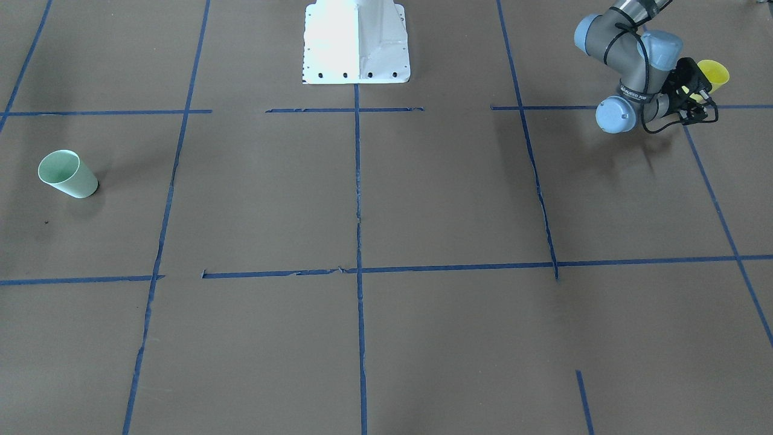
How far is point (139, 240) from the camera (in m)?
0.844
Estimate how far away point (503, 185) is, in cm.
92.8
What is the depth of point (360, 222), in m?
0.879
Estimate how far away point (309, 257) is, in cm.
84.3
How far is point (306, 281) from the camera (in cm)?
81.9
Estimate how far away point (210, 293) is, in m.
0.806
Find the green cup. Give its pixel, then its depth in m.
(64, 170), 0.853 m
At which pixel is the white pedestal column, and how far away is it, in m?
(347, 42), 0.995 m
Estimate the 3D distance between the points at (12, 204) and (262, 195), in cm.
50.5
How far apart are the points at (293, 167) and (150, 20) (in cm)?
59.2
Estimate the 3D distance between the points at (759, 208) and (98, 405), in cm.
139.3
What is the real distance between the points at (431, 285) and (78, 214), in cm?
73.9
